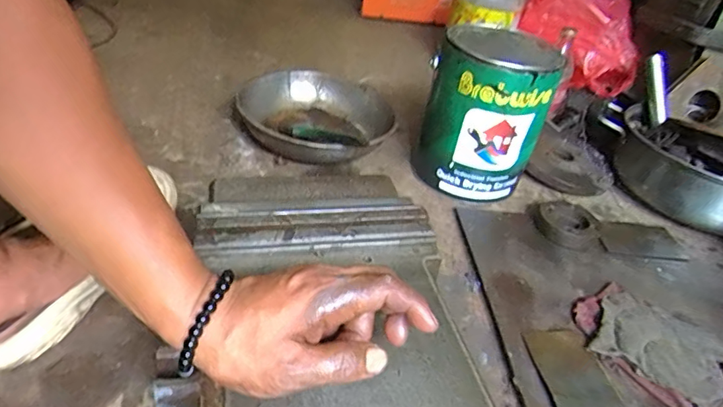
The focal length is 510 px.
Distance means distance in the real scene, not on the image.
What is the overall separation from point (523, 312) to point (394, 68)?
954 mm

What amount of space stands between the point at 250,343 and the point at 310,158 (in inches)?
18.94

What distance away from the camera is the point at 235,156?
76.1cm

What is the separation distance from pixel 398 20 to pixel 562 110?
613 millimetres

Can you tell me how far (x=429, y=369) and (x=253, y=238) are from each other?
0.169 m

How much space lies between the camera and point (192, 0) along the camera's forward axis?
141.3 cm

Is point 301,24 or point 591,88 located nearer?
point 591,88

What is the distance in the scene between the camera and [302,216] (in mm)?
433

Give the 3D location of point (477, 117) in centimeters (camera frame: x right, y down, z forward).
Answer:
(15.0, -11.1, 65.8)

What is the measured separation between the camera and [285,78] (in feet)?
2.969

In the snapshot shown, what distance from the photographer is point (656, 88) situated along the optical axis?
0.918 meters

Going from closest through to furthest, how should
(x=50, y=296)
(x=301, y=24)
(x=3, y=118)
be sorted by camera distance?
(x=3, y=118)
(x=50, y=296)
(x=301, y=24)

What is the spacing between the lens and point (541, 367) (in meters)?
0.499

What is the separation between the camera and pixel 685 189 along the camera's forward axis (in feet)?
2.367

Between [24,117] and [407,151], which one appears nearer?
[24,117]

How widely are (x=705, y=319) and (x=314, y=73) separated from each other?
689 mm

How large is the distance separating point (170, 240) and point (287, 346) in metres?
0.088

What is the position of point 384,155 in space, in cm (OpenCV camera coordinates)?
(3.7, -7.7, 81.6)

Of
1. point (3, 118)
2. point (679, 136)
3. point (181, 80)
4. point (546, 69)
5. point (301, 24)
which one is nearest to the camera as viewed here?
point (3, 118)

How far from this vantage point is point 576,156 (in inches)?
33.51

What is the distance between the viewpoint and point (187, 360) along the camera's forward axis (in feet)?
0.926

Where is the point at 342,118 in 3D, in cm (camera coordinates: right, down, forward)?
(-3.3, -14.7, 88.3)

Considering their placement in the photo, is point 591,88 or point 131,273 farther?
point 591,88
